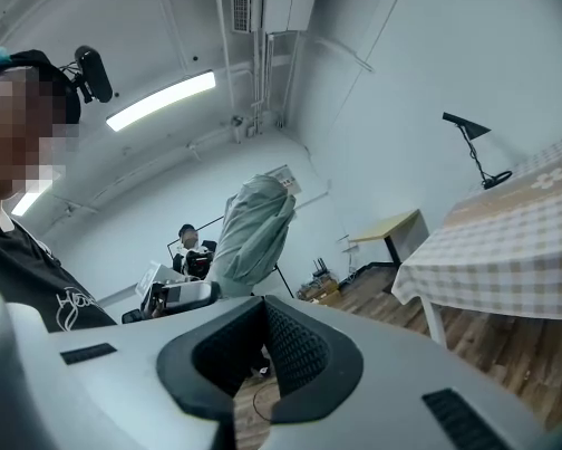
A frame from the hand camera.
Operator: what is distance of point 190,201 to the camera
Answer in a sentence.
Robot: The picture puts point 190,201 at a depth of 2.45 meters.
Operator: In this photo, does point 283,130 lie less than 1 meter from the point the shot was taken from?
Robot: no
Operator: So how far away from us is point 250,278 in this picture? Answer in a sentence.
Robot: From where the picture was taken, point 250,278 is about 0.20 meters away.
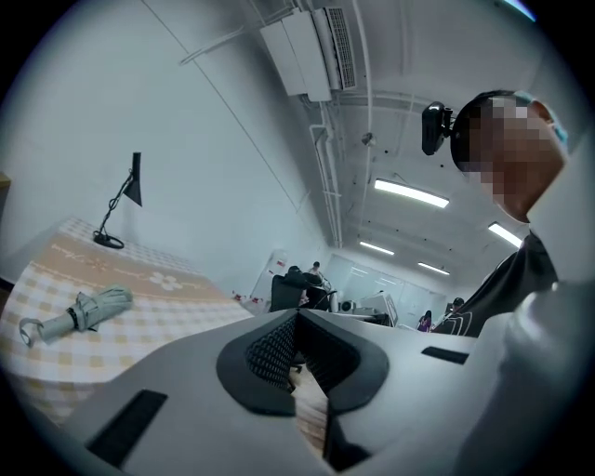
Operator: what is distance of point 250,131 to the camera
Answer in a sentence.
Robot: The picture puts point 250,131 at a depth of 1.28 meters.
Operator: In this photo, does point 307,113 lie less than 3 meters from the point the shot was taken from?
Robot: yes
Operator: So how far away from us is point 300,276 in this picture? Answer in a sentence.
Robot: From where the picture was taken, point 300,276 is about 1.57 meters away.
